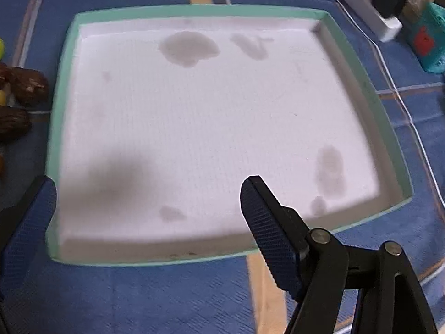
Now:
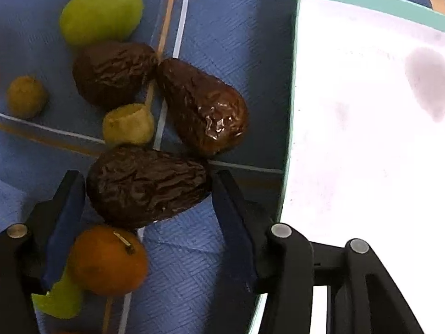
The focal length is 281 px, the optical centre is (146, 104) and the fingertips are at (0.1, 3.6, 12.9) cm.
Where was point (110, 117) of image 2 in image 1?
out of view
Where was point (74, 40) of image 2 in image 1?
out of view
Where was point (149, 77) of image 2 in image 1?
[6, 78]
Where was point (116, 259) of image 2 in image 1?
out of view
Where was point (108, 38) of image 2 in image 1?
out of view
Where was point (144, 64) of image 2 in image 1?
[1, 71]
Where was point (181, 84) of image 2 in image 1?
[15, 73]
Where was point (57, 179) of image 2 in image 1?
out of view
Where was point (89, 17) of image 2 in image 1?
out of view
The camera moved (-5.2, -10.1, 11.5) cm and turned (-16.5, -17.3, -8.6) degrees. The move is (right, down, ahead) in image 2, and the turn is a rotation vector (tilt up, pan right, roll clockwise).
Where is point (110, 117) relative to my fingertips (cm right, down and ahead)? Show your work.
In image 1: out of view, so can't triangulate
Depth ≈ 13.6 cm
Right of the camera = (x − centre x) × depth / focal length = (110 − 146) × 13.6 / 281 = -1.7 cm
Down from the camera = (y − centre y) × depth / focal length = (117 − 104) × 13.6 / 281 = 0.6 cm
From the fingertips = (right, down, depth) − fingertips = (-1.7, 0.6, 13.6) − (0.1, 3.6, 12.9) = (-1.8, -3.0, 0.7) cm
Would closing now pinch that exact spot? no
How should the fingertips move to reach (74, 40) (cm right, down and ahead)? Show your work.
In image 1: out of view, so can't triangulate
Depth ≈ 15.1 cm
Right of the camera ≈ -4.0 cm
Down from the camera ≈ -3.6 cm
From the fingertips = (right, down, depth) − fingertips = (-4.0, -3.6, 15.1) − (0.1, 3.6, 12.9) = (-4.1, -7.2, 2.2) cm
Would closing now pinch that exact spot? no
